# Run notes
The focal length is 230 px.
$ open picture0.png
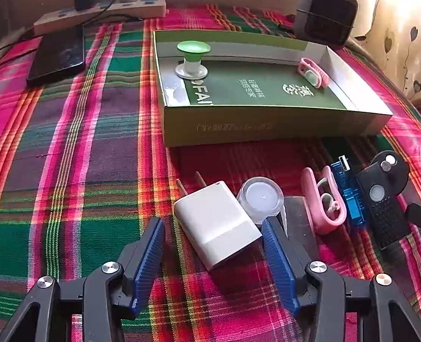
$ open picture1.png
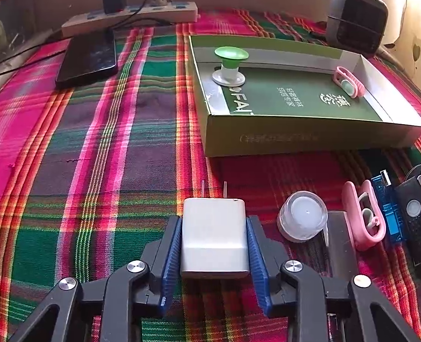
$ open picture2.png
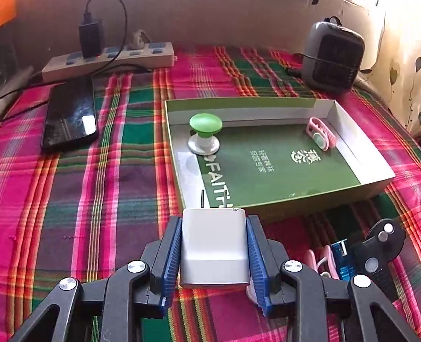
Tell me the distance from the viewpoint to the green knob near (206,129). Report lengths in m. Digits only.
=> 0.222
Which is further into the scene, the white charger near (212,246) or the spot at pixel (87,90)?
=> spot at pixel (87,90)
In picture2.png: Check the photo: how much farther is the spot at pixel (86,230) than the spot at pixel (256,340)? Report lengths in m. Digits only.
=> 0.043
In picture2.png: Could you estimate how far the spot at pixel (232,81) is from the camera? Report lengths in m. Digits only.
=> 0.360
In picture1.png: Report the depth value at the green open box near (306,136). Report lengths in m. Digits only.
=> 0.153
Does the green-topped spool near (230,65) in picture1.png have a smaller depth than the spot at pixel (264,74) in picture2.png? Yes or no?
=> yes
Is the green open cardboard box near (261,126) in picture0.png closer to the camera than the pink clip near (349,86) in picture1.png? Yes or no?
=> yes
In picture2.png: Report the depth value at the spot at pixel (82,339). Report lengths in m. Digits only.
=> 0.052
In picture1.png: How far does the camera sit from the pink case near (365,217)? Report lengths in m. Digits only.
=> 0.129
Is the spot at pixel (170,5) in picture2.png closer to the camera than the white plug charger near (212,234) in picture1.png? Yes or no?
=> no
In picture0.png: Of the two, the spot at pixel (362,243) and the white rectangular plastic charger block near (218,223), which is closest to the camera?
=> white rectangular plastic charger block near (218,223)
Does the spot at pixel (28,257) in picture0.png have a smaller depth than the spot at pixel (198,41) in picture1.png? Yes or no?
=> yes
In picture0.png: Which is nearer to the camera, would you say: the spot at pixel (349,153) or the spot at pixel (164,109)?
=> spot at pixel (164,109)
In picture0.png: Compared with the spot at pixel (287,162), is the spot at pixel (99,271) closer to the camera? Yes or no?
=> yes
